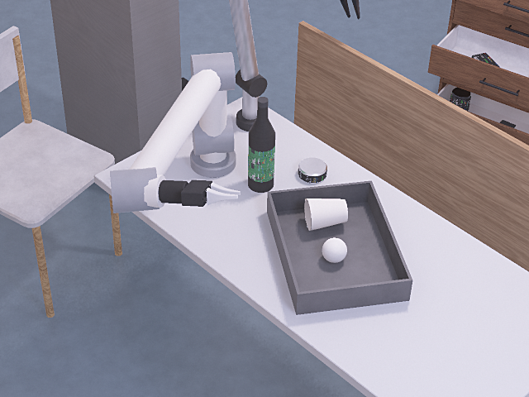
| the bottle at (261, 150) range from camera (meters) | 2.92 |
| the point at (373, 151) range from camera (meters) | 3.43 |
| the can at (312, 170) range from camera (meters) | 3.05 |
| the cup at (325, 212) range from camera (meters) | 2.85 |
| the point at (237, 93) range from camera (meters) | 4.77 |
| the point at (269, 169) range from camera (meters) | 2.97 |
